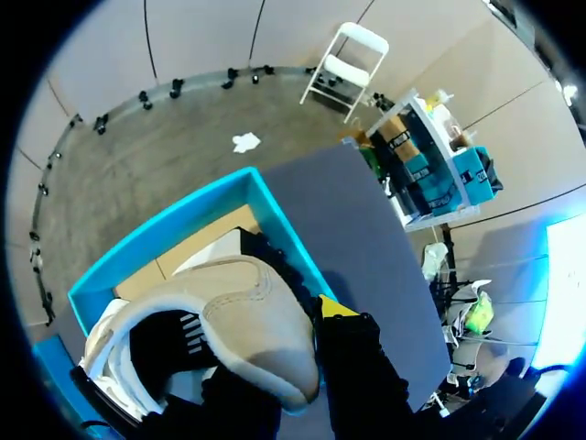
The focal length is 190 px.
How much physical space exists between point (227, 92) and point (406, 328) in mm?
1869

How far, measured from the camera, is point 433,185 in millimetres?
1025

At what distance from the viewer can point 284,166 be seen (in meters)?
0.401

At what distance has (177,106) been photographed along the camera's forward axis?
107.3 cm

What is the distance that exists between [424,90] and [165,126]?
2.318 metres

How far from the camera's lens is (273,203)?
0.751ft

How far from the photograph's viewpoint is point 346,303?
38.2 cm

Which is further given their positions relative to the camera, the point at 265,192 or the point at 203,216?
the point at 203,216

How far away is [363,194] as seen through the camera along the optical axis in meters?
0.452

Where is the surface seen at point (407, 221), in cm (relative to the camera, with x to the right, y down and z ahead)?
(79.5, -3.2, 136.6)

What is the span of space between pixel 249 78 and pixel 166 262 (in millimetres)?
1777

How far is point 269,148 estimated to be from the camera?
125.1cm

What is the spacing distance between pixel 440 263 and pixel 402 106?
149.3 centimetres

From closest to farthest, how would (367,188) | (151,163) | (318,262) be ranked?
(318,262)
(367,188)
(151,163)

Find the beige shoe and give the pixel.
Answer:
(244,316)

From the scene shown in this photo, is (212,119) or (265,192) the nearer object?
(265,192)

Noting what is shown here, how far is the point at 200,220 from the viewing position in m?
0.275

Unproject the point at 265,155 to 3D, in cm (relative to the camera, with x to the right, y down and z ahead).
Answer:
(-27.4, -47.5, 123.1)
